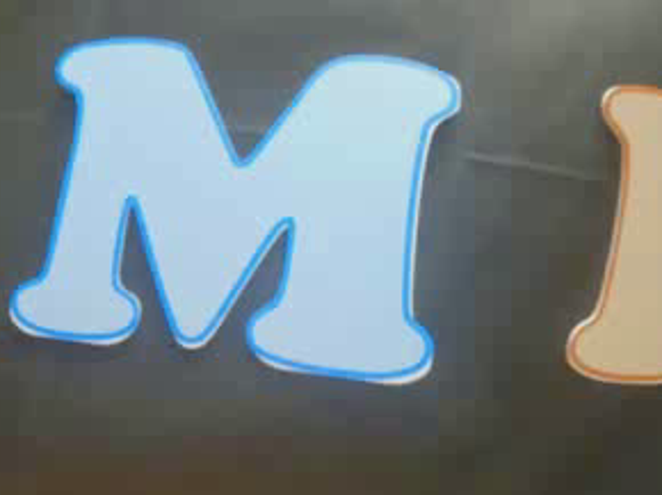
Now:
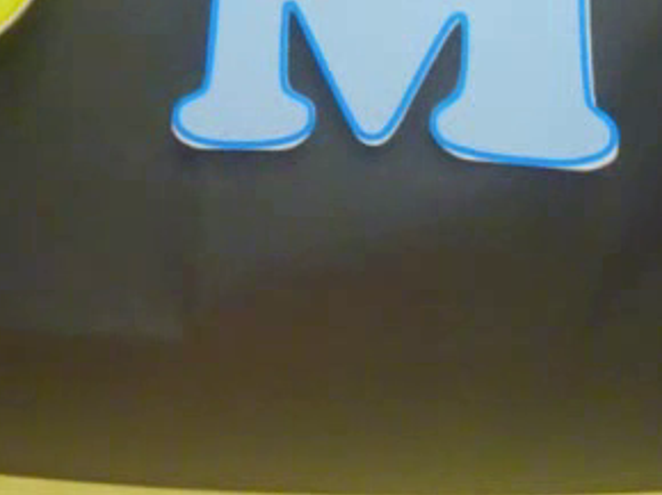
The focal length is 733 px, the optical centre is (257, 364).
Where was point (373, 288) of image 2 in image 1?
[180, 480]
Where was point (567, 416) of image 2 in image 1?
out of view
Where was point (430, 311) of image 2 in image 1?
out of view
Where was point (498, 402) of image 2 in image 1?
out of view
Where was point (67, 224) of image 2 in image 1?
out of view
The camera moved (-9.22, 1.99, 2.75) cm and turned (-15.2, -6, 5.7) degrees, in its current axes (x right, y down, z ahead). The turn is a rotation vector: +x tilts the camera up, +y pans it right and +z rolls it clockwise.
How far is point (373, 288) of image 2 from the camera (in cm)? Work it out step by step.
Match in image 1: (180, 480)
Lens distortion: too large to triangulate
Estimated depth ≈ 59.5 cm
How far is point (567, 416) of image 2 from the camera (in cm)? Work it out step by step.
Match in image 1: out of view, so can't triangulate
Estimated depth ≈ 64.8 cm
